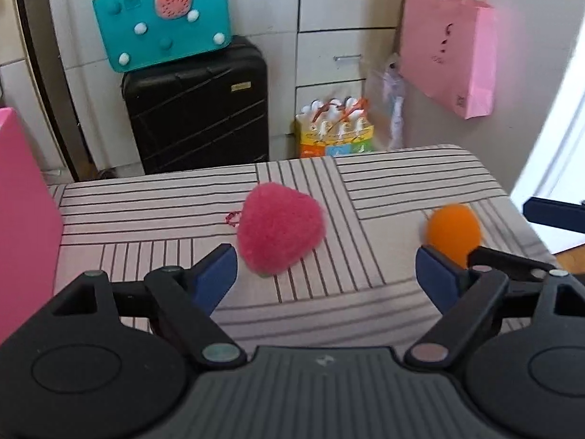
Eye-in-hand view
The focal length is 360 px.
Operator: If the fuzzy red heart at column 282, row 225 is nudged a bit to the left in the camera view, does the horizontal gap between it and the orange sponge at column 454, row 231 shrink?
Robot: no
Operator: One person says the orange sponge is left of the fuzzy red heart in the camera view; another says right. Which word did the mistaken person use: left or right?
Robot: left
